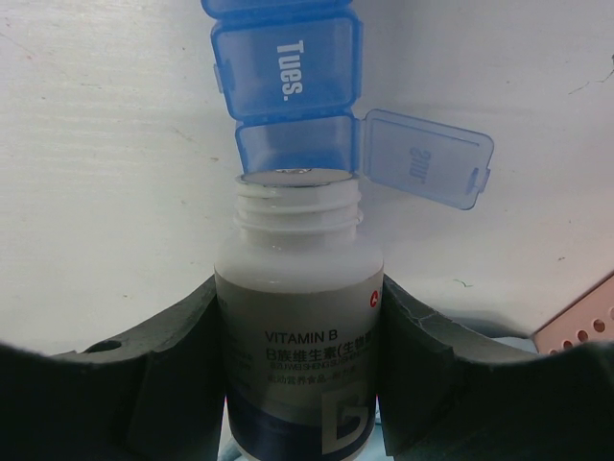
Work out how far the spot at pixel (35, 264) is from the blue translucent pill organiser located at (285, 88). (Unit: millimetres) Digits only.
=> 155
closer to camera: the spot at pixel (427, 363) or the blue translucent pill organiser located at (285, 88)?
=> spot at pixel (427, 363)
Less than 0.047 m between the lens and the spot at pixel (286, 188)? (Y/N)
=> N
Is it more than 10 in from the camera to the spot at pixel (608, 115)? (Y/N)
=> N
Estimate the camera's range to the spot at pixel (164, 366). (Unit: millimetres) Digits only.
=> 70
